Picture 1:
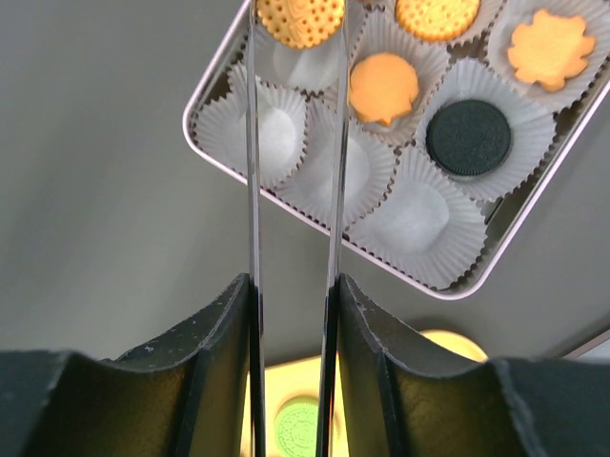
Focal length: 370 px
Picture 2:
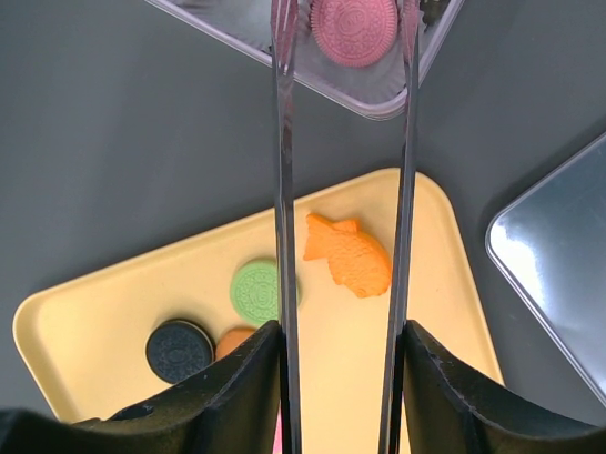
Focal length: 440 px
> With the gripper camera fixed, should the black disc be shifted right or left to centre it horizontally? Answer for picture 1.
left
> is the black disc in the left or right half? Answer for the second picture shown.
left
